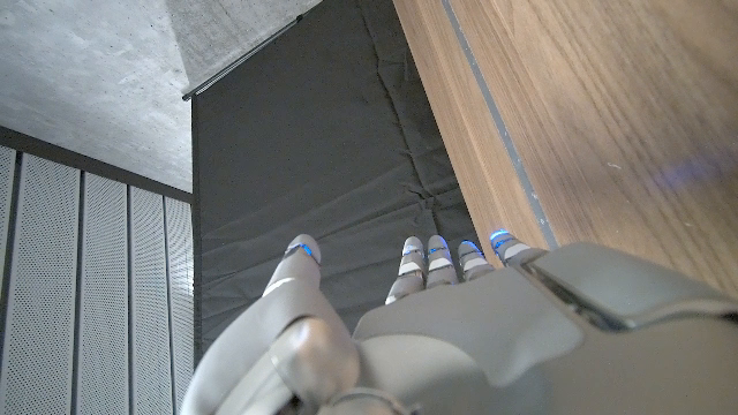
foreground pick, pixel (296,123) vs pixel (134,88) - Pixel (296,123)
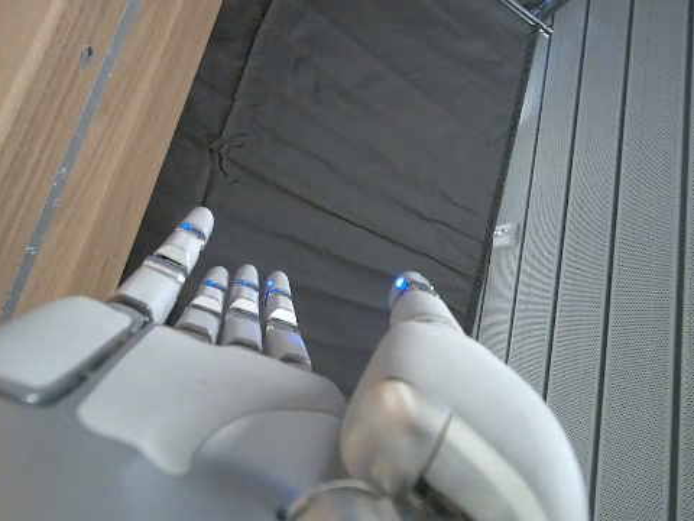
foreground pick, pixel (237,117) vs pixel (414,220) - Pixel (237,117)
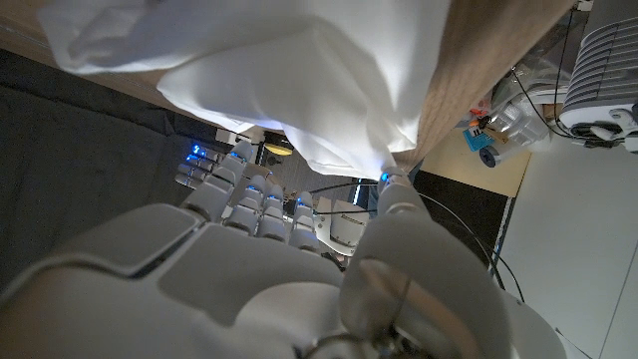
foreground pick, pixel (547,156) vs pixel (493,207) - Pixel (547,156)
